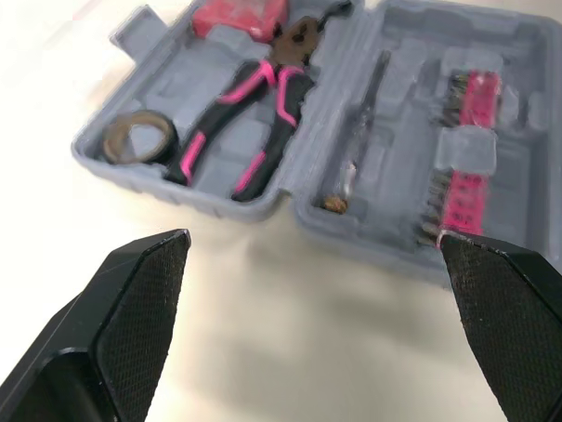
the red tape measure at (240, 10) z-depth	26 centimetres
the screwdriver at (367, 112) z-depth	21 centimetres
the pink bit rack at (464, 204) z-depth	17 centimetres
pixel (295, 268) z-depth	17 centimetres
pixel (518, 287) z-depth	7 centimetres
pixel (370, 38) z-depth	24 centimetres
